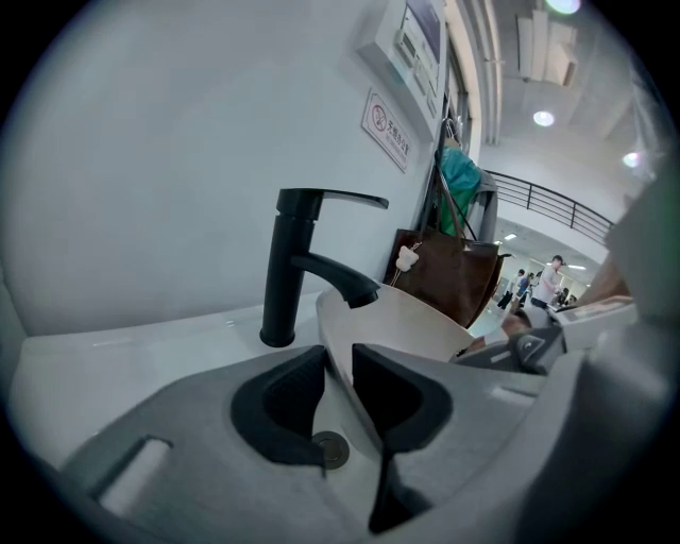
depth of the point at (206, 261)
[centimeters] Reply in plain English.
18 cm from the camera.
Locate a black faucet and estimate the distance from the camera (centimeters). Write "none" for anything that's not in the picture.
(287, 265), 14 cm
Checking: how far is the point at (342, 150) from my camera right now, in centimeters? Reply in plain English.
27 cm or so.
